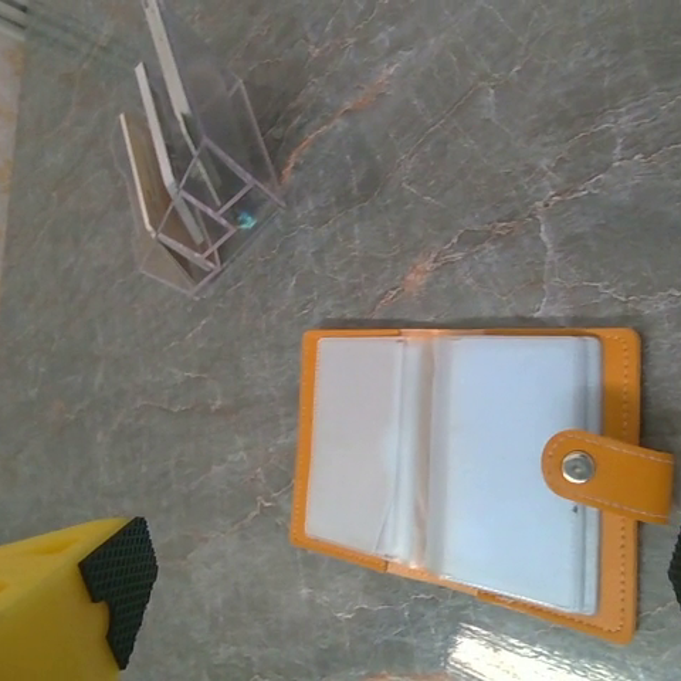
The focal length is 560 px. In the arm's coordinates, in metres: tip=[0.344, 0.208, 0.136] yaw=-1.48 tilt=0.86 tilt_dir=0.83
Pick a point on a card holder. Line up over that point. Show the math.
Card holder: pixel (598, 606)
Where the gripper would land: (602, 486)
Offset right in the picture ≈ -0.011 m
Offset up in the picture ≈ -0.043 m
Picture right, in the arm's axes = (cos(yaw), sin(yaw)) = (cos(-1.48), sin(-1.48)) = (0.091, -0.996)
Picture up, in the arm's axes = (-sin(yaw), cos(yaw)) = (0.996, 0.091)
Move = offset right × picture right + offset up × picture up = -0.011 × (0.091, -0.996) + (-0.043) × (0.996, 0.091) = (-0.044, 0.007) m
New position = tip + move = (0.344, 0.208) + (-0.044, 0.007) = (0.300, 0.215) m
Length of the move = √((-0.044)² + 0.007²) = 0.045 m
Lined up already (within 0.02 m)? 0.045 ≥ 0.02, so no
